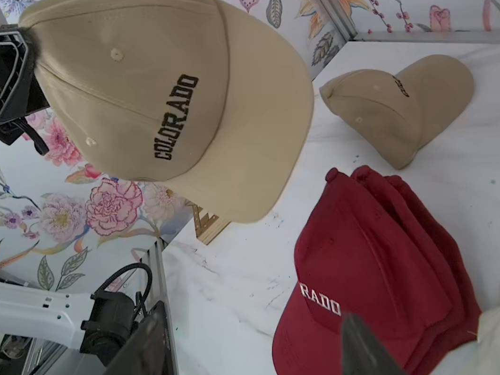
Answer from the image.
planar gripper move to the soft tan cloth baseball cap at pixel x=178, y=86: 5.3 cm left, 2.9 cm up
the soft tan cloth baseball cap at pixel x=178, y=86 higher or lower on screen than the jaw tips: higher
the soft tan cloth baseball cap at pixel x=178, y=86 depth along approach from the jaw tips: 15.5 cm
